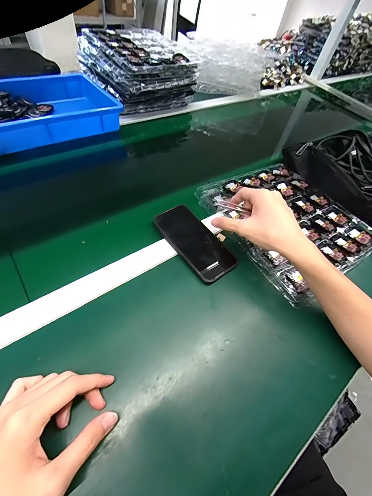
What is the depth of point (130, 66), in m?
0.656
